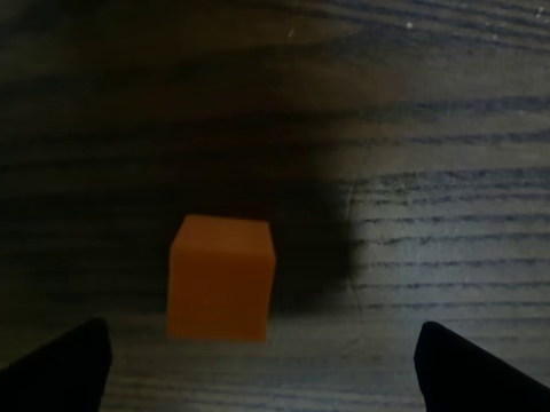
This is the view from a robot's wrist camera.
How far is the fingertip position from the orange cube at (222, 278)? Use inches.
That's about 0.8 in.
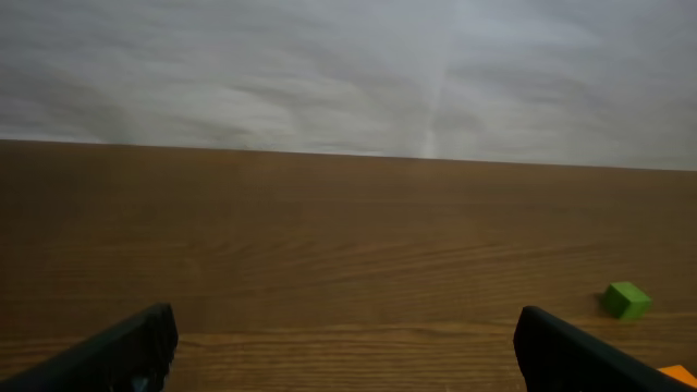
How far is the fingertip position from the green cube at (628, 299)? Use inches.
That's about 15.2 in.
